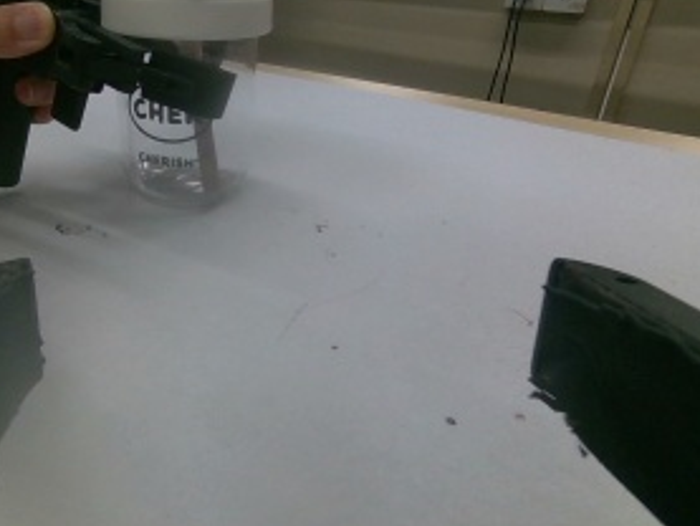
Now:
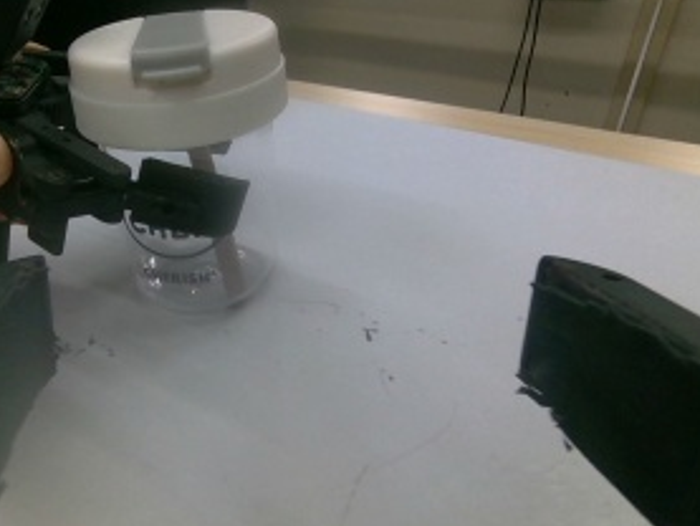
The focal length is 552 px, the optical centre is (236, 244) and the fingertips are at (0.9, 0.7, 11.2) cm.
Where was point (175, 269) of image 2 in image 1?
[166, 152]
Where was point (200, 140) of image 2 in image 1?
[203, 36]
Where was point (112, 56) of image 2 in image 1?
out of view
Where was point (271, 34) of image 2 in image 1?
out of view
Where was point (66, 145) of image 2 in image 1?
[96, 27]
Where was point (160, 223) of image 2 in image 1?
[162, 100]
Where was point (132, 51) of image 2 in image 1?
out of view
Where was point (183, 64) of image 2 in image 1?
out of view
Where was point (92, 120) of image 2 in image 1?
[117, 12]
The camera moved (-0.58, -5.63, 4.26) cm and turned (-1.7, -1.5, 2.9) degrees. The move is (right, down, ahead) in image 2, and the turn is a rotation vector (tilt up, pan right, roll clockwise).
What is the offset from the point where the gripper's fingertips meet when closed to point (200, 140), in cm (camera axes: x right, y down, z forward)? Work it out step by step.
Match in image 1: (203, 36)
Lens distortion: small
With the camera's turn undone = (203, 36) rotated by (1.7, 1.5, -2.9) degrees = (206, 19)
Disparity in y = 19 − 140 = -121 px
Pixels from centre = 19 − 244 = -225 px
Depth = (focal length × move down − pixels from centre × move ahead) / disparity = (552 × (-5.63) − (-225) × 4.26) / (-121) = (-3107.76 − (-958.5)) / (-121) = -2149.26 / (-121) = 17.8 cm
Right of the camera = (x − centre x) × depth / focal length = (200 − 236) × 17.8 / 552 = -1.2 cm
Down from the camera = (y − centre y) × depth / focal length = (140 − 244) × 17.8 / 552 = -3.4 cm
From the fingertips = (right, down, depth) − fingertips = (-1.2, -3.4, 17.8) − (0.9, 0.7, 11.2) = (-2.1, -4.1, 6.6) cm
Between the fingers? no
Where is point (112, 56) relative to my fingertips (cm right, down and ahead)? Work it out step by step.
Match in image 1: out of view, so can't triangulate
Estimated depth ≈ 18.0 cm
Right of the camera = (x − centre x) × depth / focal length = (112 − 236) × 18.0 / 552 = -4.0 cm
Down from the camera = (y − centre y) × depth / focal length = (56 − 244) × 18.0 / 552 = -6.1 cm
From the fingertips = (right, down, depth) − fingertips = (-4.0, -6.1, 18.0) − (0.9, 0.7, 11.2) = (-4.9, -6.8, 6.8) cm
Between the fingers? no
